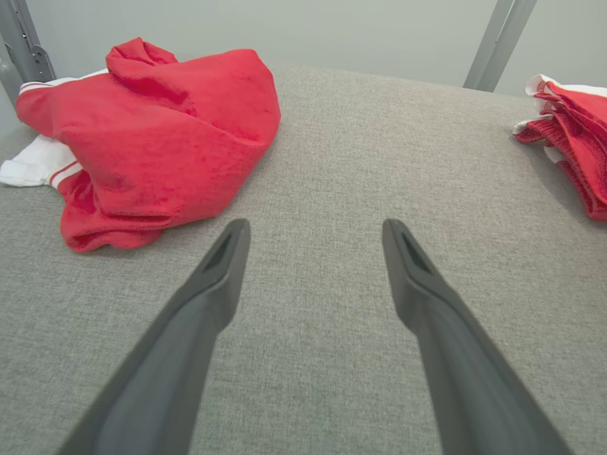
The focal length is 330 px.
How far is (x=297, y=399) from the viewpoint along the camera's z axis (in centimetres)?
15.1

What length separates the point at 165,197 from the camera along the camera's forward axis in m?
0.172

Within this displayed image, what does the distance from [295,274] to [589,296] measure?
17.7 cm

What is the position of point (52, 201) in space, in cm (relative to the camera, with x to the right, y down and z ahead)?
(-16.2, -1.7, 21.0)

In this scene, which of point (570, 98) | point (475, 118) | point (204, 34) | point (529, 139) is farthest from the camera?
point (204, 34)

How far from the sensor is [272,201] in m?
0.222

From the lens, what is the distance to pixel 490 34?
0.643 meters

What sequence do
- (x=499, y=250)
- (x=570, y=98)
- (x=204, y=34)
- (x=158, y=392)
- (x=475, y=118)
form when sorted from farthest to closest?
(x=204, y=34) → (x=475, y=118) → (x=570, y=98) → (x=499, y=250) → (x=158, y=392)

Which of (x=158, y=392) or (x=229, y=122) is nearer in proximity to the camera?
(x=158, y=392)

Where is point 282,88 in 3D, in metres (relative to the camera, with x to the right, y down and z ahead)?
(-0.023, -0.152, 0.351)

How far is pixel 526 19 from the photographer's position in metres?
0.618

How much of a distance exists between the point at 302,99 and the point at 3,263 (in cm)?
27.2

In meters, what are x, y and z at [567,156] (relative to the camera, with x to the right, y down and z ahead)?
(0.217, -0.058, 0.261)

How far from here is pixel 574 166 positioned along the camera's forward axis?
0.838 ft

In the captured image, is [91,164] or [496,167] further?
[496,167]

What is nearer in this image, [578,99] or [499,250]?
[499,250]

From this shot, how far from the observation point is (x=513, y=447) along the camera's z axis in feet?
0.164

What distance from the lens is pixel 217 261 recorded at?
0.294ft

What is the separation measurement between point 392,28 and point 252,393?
0.725 meters

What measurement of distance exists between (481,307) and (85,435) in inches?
7.39

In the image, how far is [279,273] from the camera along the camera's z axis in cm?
18.8

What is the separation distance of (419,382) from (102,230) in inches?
6.97

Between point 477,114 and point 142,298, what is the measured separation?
363mm
